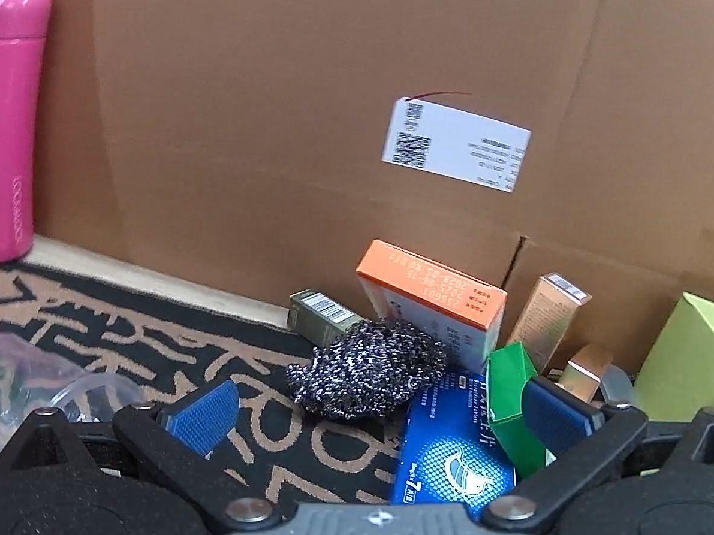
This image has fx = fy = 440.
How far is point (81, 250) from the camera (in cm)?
25.5
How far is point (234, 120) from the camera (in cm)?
21.9
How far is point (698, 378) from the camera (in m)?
0.23
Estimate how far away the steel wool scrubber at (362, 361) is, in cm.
21.0
